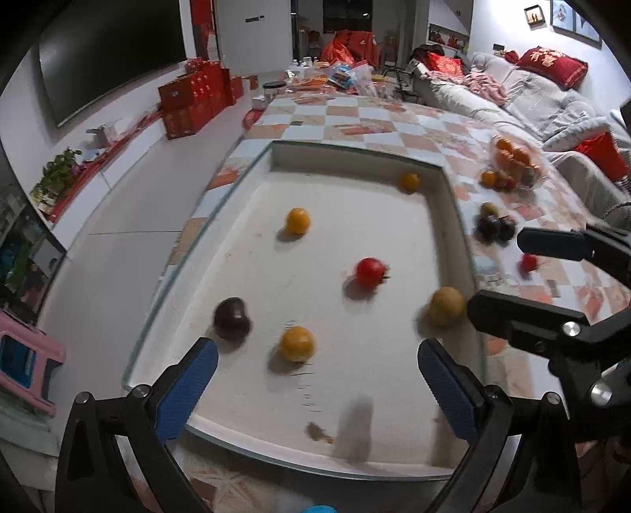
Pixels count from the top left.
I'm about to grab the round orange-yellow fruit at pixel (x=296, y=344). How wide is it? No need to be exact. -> About 21 millimetres.
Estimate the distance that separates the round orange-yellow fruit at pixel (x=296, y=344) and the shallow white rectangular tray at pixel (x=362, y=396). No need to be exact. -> Just about 53 millimetres.
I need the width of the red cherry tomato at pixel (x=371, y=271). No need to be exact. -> Maybe 22 millimetres.
